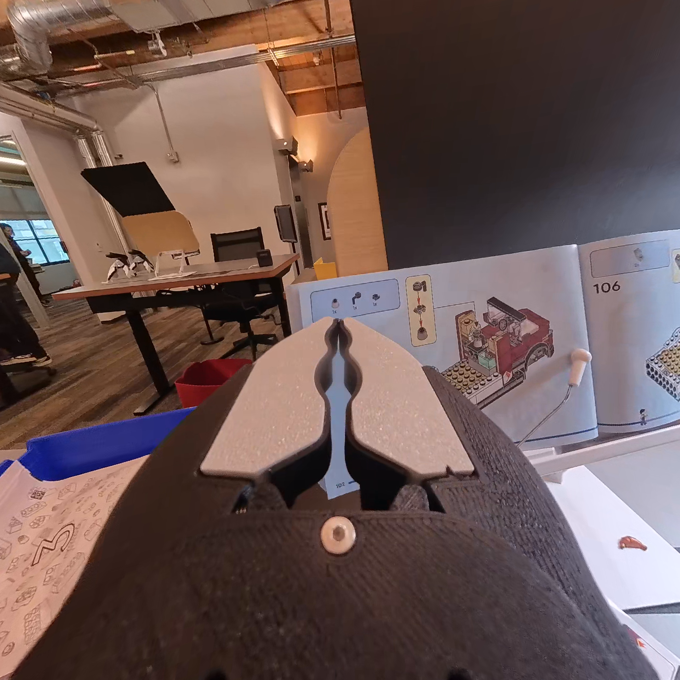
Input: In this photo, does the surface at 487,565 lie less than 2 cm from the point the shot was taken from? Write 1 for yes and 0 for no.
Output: 0
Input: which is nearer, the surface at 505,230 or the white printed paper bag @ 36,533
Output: The surface at 505,230
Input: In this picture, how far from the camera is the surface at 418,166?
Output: 17.3 cm
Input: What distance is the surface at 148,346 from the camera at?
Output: 199.0 cm
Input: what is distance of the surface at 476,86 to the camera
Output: 17.4 cm
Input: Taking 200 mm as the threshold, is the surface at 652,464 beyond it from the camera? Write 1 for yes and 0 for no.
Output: 1
